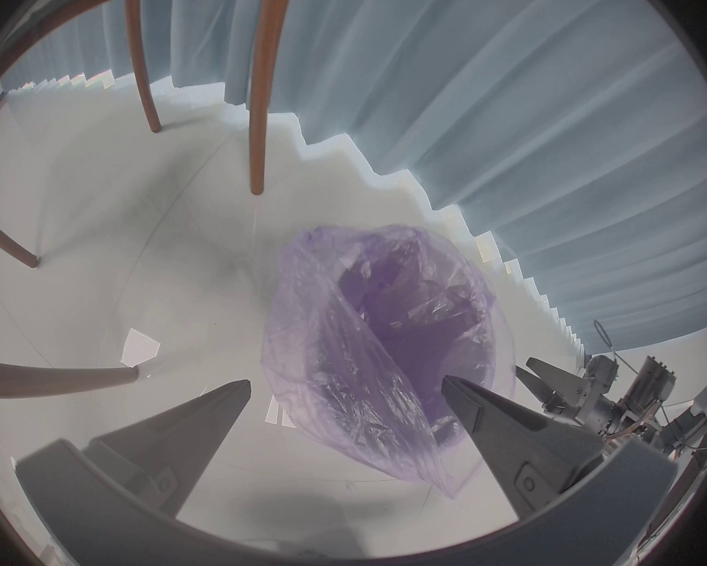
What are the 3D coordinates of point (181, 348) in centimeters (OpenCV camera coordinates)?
(-28.5, 11.2, 27.0)

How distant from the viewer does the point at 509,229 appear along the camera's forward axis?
607mm

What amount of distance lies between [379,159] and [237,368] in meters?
0.56

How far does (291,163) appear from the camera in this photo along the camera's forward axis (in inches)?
17.24

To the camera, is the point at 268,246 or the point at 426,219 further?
the point at 426,219

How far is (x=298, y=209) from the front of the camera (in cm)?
42.1

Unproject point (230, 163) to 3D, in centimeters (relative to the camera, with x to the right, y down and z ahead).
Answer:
(-27.2, -26.6, 37.4)

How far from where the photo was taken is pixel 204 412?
0.05 meters

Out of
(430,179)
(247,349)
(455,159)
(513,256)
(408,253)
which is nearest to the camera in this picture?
(408,253)

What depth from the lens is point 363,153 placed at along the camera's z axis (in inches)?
19.97

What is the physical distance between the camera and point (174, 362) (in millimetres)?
259

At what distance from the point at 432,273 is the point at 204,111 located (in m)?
0.66

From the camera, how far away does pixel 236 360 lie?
307mm

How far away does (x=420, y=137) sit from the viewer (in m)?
0.41

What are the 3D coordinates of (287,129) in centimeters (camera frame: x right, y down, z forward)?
(-17.1, -41.0, 45.7)

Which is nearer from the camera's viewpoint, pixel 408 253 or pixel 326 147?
pixel 408 253

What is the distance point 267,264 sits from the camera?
0.37 metres

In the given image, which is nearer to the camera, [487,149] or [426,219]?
[487,149]

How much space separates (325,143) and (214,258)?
41.7cm

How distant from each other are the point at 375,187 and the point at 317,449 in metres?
0.62

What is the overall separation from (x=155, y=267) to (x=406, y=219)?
0.59m

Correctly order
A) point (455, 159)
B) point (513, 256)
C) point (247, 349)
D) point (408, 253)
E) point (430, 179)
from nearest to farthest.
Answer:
point (408, 253)
point (247, 349)
point (455, 159)
point (430, 179)
point (513, 256)

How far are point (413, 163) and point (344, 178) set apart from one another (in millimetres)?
209
